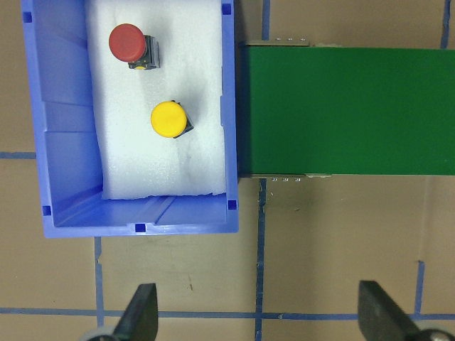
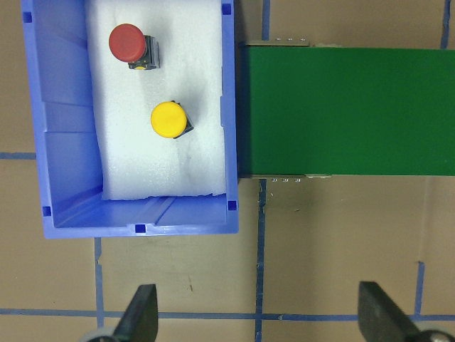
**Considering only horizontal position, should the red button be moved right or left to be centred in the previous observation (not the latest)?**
right

